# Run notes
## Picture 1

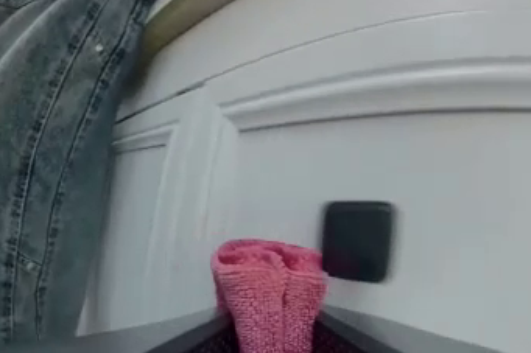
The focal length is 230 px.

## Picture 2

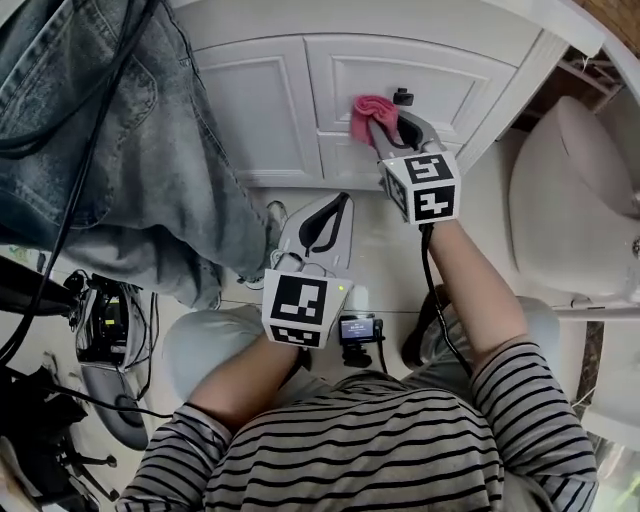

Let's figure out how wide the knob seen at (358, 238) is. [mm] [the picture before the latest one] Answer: 28
